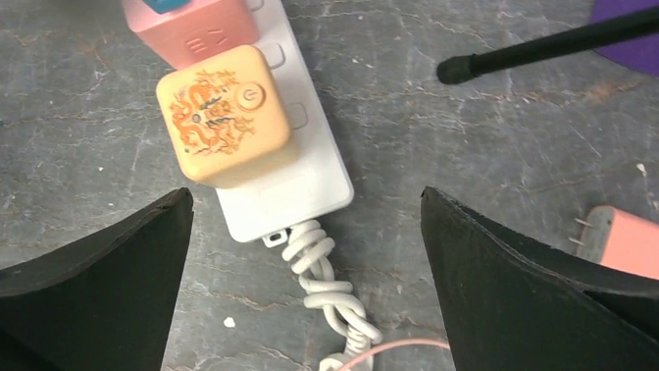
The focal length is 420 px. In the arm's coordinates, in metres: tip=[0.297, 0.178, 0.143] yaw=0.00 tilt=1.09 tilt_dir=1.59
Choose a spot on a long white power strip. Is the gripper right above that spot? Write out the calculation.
Long white power strip: pixel (319, 180)
Where the gripper would land: (316, 213)
Offset right in the image: about 0.002 m
Offset up in the image: about 0.020 m
Image right, in the arm's axes = (cos(yaw), sin(yaw)) = (cos(0.00), sin(0.00)) = (1.000, 0.000)
Image up, in the arm's axes = (-sin(yaw), cos(yaw)) = (0.000, 1.000)
Move = offset right * image right + offset up * image up = 0.002 * (1.000, 0.000) + 0.020 * (0.000, 1.000) = (0.002, 0.020) m
Target = tip + move = (0.297, 0.178) + (0.002, 0.020) = (0.299, 0.198) m
Distance to move = sqrt(0.002^2 + 0.020^2) = 0.02010 m
Lined up (within 0.02 m)? 0.02010 >= 0.02, so no
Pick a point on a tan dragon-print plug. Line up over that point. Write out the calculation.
Tan dragon-print plug: pixel (225, 126)
Where the gripper would land: (316, 213)
Offset right in the image: about -0.040 m
Offset up in the image: about 0.038 m
Image right, in the arm's axes = (cos(yaw), sin(yaw)) = (cos(0.00), sin(0.00)) = (1.000, 0.000)
Image up, in the arm's axes = (-sin(yaw), cos(yaw)) = (0.000, 1.000)
Move = offset right * image right + offset up * image up = -0.040 * (1.000, 0.000) + 0.038 * (0.000, 1.000) = (-0.040, 0.038) m
Target = tip + move = (0.297, 0.178) + (-0.040, 0.038) = (0.257, 0.216) m
Distance to move = sqrt((-0.040)^2 + 0.038^2) = 0.055 m
Lined up before the move (within 0.02 m)? 0.055 >= 0.02, so no
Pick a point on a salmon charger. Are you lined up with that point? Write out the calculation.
Salmon charger: pixel (645, 244)
Where the gripper would land: (316, 213)
Offset right in the image: about 0.191 m
Offset up in the image: about -0.019 m
Image right, in the arm's axes = (cos(yaw), sin(yaw)) = (cos(0.00), sin(0.00)) = (1.000, 0.000)
Image up, in the arm's axes = (-sin(yaw), cos(yaw)) = (0.000, 1.000)
Move = offset right * image right + offset up * image up = 0.191 * (1.000, 0.000) + (-0.019) * (0.000, 1.000) = (0.191, -0.019) m
Target = tip + move = (0.297, 0.178) + (0.191, -0.019) = (0.488, 0.159) m
Distance to move = sqrt(0.191^2 + (-0.019)^2) = 0.192 m
Lined up (within 0.02 m)? 0.192 >= 0.02, so no
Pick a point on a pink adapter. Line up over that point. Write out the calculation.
Pink adapter: pixel (184, 10)
Where the gripper would land: (316, 213)
Offset right in the image: about -0.062 m
Offset up in the image: about 0.097 m
Image right, in the arm's axes = (cos(yaw), sin(yaw)) = (cos(0.00), sin(0.00)) = (1.000, 0.000)
Image up, in the arm's axes = (-sin(yaw), cos(yaw)) = (0.000, 1.000)
Move = offset right * image right + offset up * image up = -0.062 * (1.000, 0.000) + 0.097 * (0.000, 1.000) = (-0.062, 0.097) m
Target = tip + move = (0.297, 0.178) + (-0.062, 0.097) = (0.235, 0.275) m
Distance to move = sqrt((-0.062)^2 + 0.097^2) = 0.115 m
Lined up before the move (within 0.02 m)? 0.115 >= 0.02, so no
